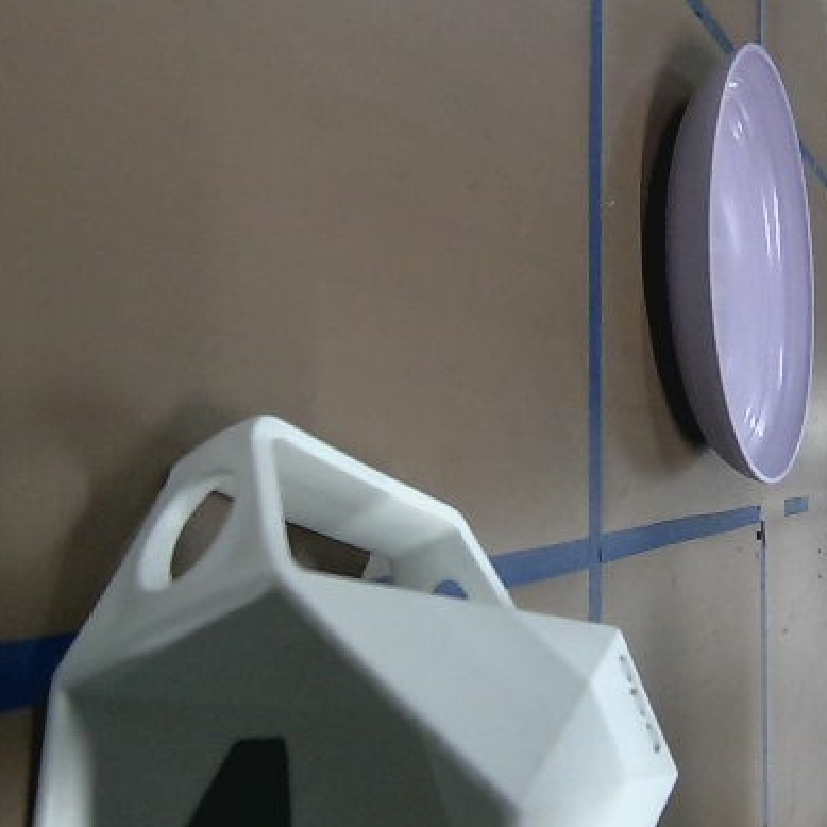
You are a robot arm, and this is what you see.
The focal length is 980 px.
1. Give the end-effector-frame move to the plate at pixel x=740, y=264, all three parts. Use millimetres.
right 97 millimetres, up 87 millimetres, forward 334 millimetres
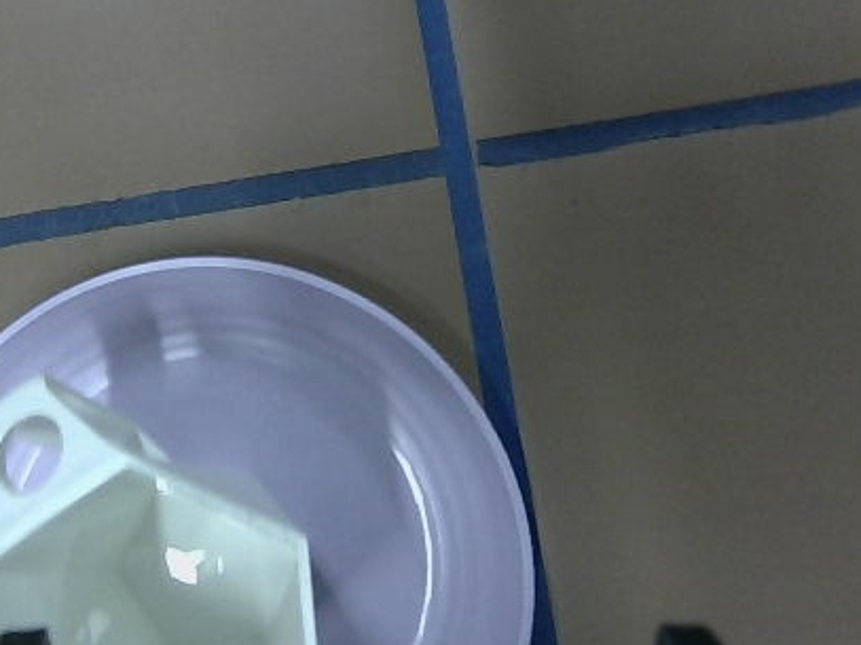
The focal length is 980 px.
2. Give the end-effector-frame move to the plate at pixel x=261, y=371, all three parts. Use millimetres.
left 20 millimetres, up 13 millimetres, forward 160 millimetres
